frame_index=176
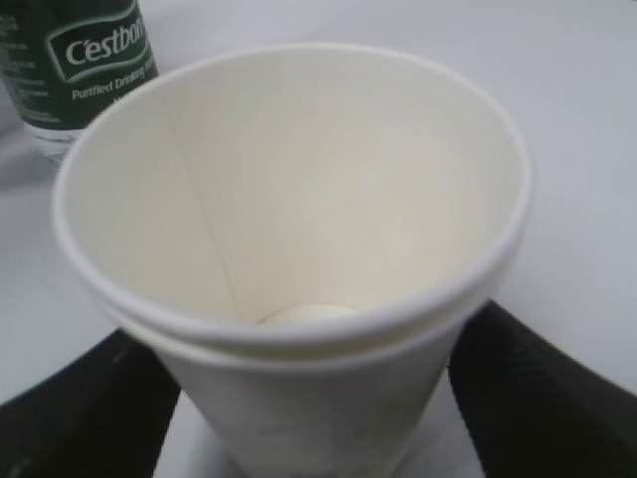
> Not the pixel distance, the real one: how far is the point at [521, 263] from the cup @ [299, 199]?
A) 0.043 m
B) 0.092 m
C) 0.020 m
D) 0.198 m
B) 0.092 m
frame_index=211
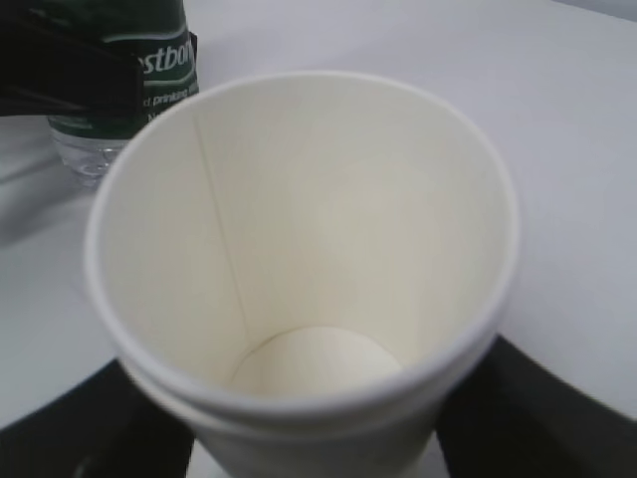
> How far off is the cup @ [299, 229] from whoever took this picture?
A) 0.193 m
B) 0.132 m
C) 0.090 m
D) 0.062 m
B) 0.132 m
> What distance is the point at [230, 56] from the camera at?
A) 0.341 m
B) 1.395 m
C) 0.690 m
A) 0.341 m
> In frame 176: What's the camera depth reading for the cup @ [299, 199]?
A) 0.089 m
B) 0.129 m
B) 0.129 m
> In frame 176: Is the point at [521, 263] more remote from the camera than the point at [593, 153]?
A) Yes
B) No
B) No
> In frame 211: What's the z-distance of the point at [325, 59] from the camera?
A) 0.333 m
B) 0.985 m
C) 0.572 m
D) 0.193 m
A) 0.333 m
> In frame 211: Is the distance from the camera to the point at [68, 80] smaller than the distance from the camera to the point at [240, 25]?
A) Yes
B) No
A) Yes
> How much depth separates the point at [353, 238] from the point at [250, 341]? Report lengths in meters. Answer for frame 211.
0.020 m
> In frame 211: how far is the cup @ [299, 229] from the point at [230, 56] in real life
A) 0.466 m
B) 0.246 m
B) 0.246 m
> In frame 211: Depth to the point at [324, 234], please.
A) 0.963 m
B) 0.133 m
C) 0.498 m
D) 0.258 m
B) 0.133 m
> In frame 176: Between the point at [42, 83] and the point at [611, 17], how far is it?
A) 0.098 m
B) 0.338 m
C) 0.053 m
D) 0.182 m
B) 0.338 m
